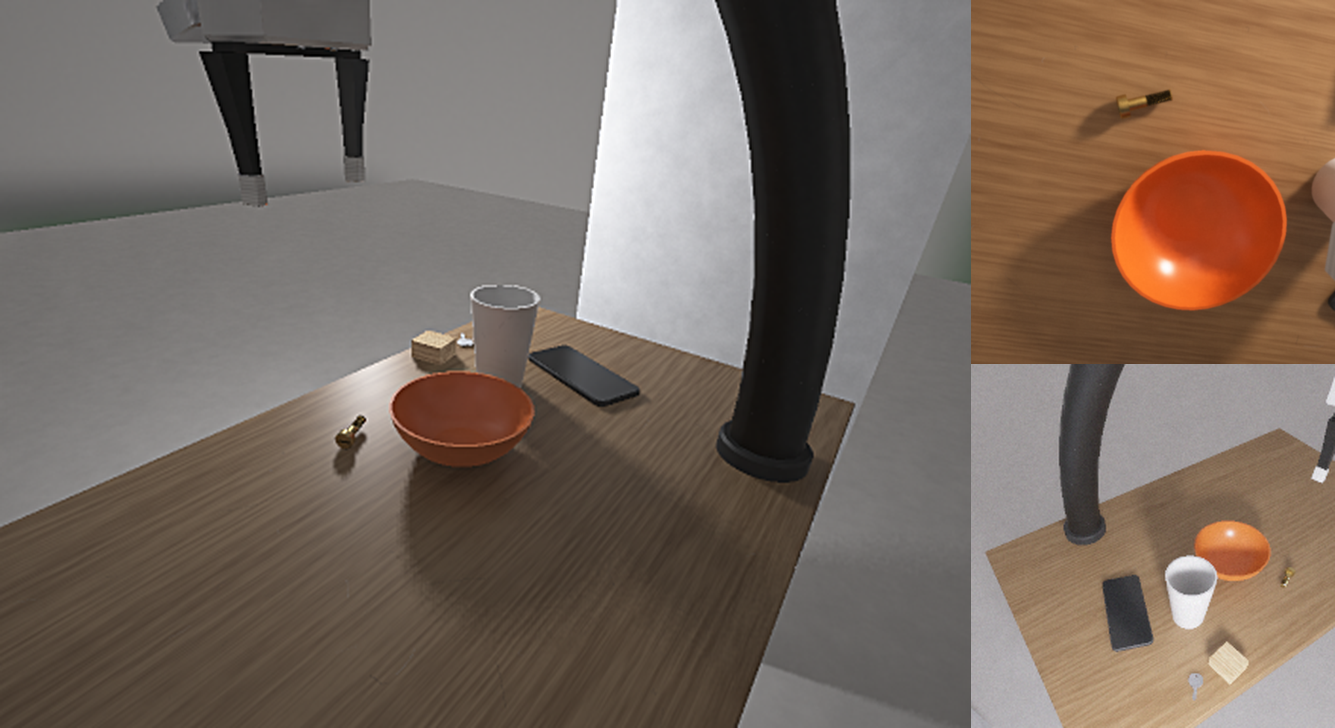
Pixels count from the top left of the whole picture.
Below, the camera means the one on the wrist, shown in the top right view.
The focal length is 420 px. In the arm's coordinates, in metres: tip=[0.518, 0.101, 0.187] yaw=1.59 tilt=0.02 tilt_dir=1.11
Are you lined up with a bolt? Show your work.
Bolt: pixel (1141, 102)
Where the gripper would land: (1099, 104)
Offset right in the image ≈ 0.033 m
Offset up in the image ≈ 0.002 m
Image right, in the arm's axes = (cos(yaw), sin(yaw)) = (cos(1.59), sin(1.59)) = (-0.019, 1.000)
Image up, in the arm's axes = (-sin(yaw), cos(yaw)) = (-1.000, -0.019)
Move = offset right * image right + offset up * image up = 0.033 * (-0.019, 1.000) + 0.002 * (-1.000, -0.019) = (-0.003, 0.033) m
Target = tip + move = (0.518, 0.101) + (-0.003, 0.033) = (0.515, 0.134) m
Length of the move = sqrt((-0.003)^2 + 0.033^2) = 0.033 m
Lined up (within 0.02 m)? 0.033 >= 0.02, so no
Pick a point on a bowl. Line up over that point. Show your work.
Bowl: pixel (1198, 229)
Where the gripper would land: (1099, 104)
Offset right in the image ≈ 0.089 m
Offset up in the image ≈ -0.119 m
Image right, in the arm's axes = (cos(yaw), sin(yaw)) = (cos(1.59), sin(1.59)) = (-0.019, 1.000)
Image up, in the arm's axes = (-sin(yaw), cos(yaw)) = (-1.000, -0.019)
Move = offset right * image right + offset up * image up = 0.089 * (-0.019, 1.000) + (-0.119) * (-1.000, -0.019) = (0.117, 0.091) m
Target = tip + move = (0.518, 0.101) + (0.117, 0.091) = (0.635, 0.192) m
Length of the move = sqrt(0.117^2 + 0.091^2) = 0.148 m
Lined up already (within 0.02 m)? 0.148 >= 0.02, so no
